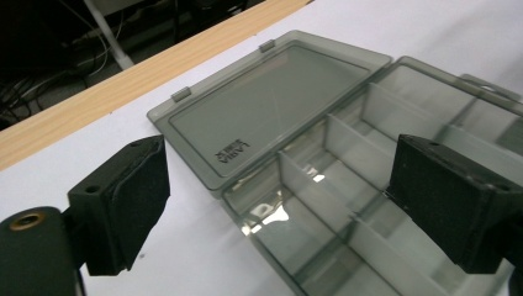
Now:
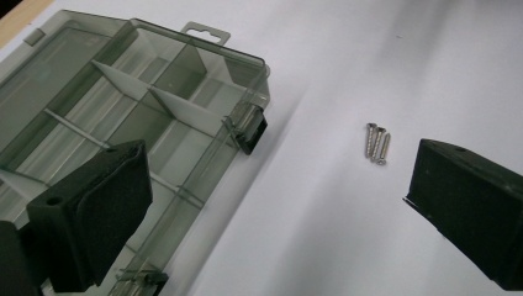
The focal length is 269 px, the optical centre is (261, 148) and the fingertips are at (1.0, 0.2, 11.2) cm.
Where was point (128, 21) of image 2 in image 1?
[394, 58]
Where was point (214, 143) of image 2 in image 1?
out of view
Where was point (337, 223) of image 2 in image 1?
out of view
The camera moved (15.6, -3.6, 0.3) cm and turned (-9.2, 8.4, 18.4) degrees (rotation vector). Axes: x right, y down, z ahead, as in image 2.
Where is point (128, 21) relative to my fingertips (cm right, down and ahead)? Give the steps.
In image 1: (394, 58)
Lens distortion: small
Without the rotation = (394, 58) rotated by (9.2, -8.4, -18.4) degrees = (315, -20)
Shift in x = 315 - 128 = 187 px
Pixels from centre = 315 - 261 = 54 px
Depth = (focal length × move right - pixels from centre × move ahead) / shift = (269 × 15.6 - 54 × 0.3) / 187 = (4196.4 - 16.2) / 187 = 4180.2 / 187 = 22.4 cm
Right of the camera ≈ -11.2 cm
Down from the camera ≈ -10.7 cm
From the fingertips = (right, down, depth) - fingertips = (-11.2, -10.7, 22.4) - (1.0, 0.2, 11.2) = (-12.2, -10.9, 11.2) cm
Is that point where the fingertips would close? no
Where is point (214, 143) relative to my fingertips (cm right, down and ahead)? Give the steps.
In image 1: out of view, so can't triangulate
Depth by eye ≈ 15.6 cm
Right of the camera = (x - centre x) × depth / focal length = (214 - 261) × 15.6 / 269 = -2.7 cm
Down from the camera = (y - centre y) × depth / focal length = (143 - 148) × 15.6 / 269 = -0.3 cm
From the fingertips = (right, down, depth) - fingertips = (-2.7, -0.3, 15.6) - (1.0, 0.2, 11.2) = (-3.7, -0.5, 4.4) cm
Is that point where the fingertips would close? no
